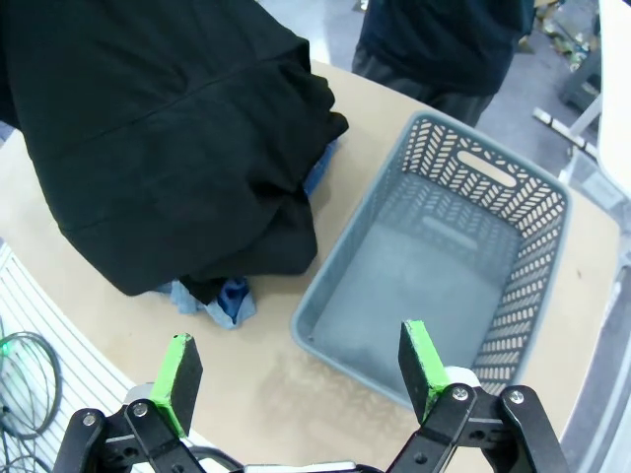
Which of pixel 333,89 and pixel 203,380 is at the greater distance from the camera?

pixel 333,89

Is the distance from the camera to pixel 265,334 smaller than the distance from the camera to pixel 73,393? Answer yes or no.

Yes.

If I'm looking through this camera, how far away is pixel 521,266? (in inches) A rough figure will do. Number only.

16

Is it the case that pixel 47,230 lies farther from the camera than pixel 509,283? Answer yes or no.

Yes.

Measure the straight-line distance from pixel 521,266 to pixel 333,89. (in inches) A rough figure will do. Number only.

16

